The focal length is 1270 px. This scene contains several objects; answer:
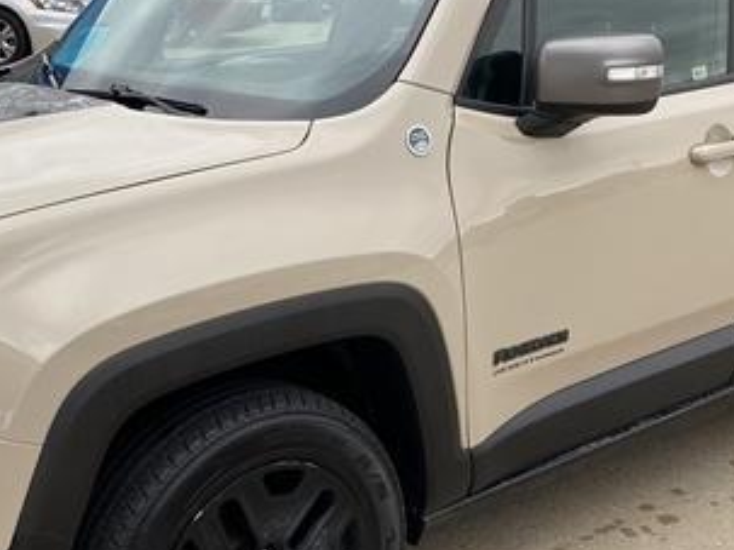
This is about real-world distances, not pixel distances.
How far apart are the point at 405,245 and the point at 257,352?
408 mm

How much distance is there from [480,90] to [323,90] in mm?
357

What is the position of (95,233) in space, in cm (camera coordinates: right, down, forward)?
(-48, -7, 225)

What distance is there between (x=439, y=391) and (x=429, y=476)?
0.68 ft

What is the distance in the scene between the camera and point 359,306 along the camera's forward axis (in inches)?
99.6

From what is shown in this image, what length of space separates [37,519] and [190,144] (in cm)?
80

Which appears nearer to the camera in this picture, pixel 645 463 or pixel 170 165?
pixel 170 165

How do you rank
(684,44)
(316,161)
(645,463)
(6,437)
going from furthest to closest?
(645,463) > (684,44) > (316,161) > (6,437)

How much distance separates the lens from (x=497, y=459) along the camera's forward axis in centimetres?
293

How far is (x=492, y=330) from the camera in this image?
2.83 metres

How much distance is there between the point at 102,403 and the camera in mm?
2204

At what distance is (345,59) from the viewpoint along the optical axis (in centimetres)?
282

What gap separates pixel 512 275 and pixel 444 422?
36cm

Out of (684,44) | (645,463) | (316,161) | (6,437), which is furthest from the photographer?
(645,463)

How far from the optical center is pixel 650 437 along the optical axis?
11.2 ft

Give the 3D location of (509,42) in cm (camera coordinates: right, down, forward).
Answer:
(32, -53, 289)

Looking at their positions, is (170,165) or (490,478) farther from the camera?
(490,478)

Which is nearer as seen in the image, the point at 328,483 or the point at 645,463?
the point at 328,483

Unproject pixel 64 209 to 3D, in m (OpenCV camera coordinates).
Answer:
(-0.54, -0.12, 2.25)

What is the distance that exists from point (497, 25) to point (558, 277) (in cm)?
59

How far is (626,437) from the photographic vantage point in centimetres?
330

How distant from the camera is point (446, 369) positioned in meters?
2.74

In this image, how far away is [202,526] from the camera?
2456mm
